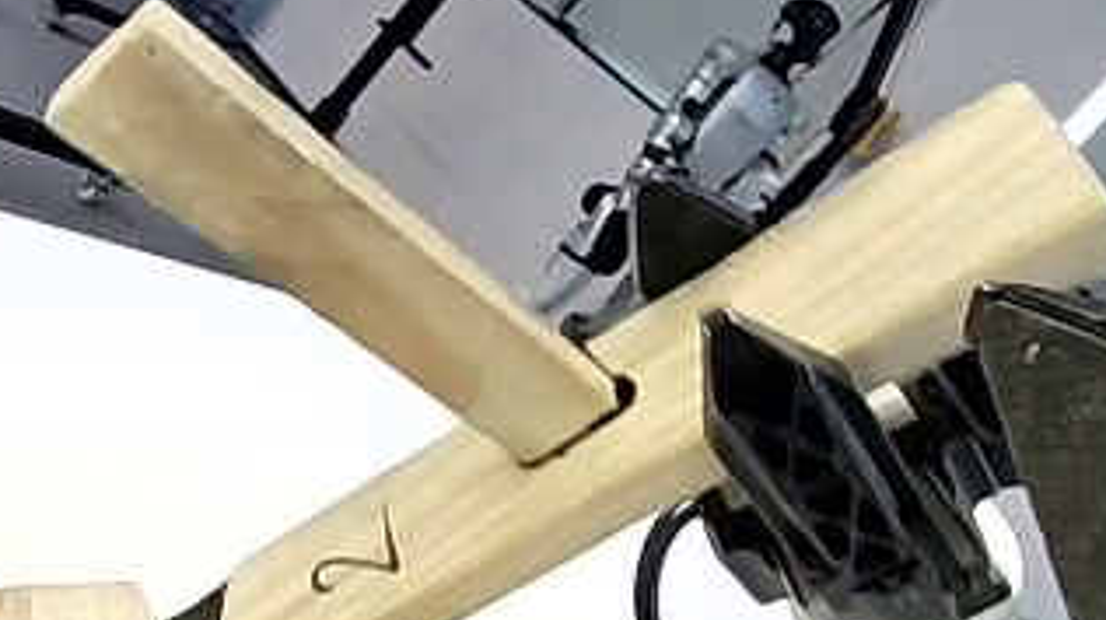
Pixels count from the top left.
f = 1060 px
* **the wooden bar at (x=155, y=103) depth value:** 17.2 centimetres
* **true width of the wooden bar at (x=155, y=103):** 2.5 centimetres
